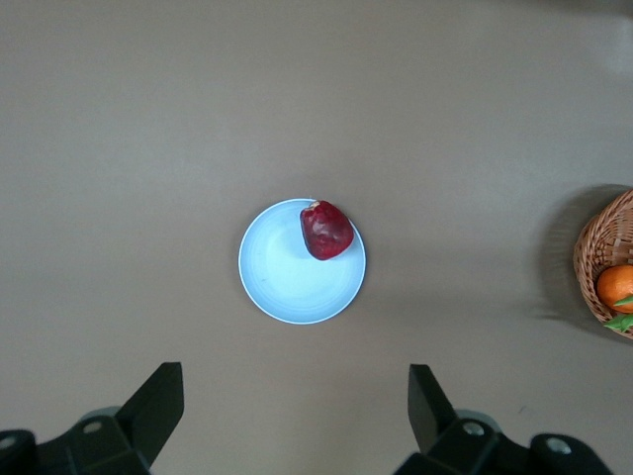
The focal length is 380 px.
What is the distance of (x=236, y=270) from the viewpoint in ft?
2.062

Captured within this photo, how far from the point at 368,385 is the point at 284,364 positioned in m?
0.147

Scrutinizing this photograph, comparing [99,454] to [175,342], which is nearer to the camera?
[99,454]

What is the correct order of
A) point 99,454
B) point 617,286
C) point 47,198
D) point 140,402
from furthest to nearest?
point 47,198
point 617,286
point 140,402
point 99,454

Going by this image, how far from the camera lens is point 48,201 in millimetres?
614

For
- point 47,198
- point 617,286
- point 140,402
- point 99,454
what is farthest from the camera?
point 47,198

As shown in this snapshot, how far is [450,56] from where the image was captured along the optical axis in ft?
1.968

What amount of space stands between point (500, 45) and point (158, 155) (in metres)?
0.570

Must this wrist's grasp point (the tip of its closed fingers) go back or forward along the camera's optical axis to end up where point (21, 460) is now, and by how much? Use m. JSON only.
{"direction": "back", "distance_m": 0.071}

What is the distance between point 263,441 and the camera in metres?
0.657

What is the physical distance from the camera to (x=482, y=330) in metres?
0.641

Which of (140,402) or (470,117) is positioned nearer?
(140,402)

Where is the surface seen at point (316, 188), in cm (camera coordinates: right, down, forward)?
(-0.4, -8.5, 61.7)

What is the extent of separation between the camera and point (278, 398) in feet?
2.130

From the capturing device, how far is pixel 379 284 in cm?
63.3

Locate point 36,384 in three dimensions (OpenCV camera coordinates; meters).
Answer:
(-0.479, 0.241, 0.642)

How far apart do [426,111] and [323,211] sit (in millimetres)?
244

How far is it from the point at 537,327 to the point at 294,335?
1.346 feet

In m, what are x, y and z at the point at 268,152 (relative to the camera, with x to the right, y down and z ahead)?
(-0.081, -0.141, 0.611)

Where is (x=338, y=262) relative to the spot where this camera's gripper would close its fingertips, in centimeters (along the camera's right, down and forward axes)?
(4.1, -2.8, 45.7)

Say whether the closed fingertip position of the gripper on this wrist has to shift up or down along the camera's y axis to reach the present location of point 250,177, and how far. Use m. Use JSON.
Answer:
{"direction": "up", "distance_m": 0.165}

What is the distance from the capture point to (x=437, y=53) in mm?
599

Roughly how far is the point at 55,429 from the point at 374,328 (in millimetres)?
571

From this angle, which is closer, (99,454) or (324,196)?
(99,454)

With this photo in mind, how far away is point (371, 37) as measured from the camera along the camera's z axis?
596 mm

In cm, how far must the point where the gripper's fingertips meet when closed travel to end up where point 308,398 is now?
52.7

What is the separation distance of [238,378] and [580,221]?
24.58 inches
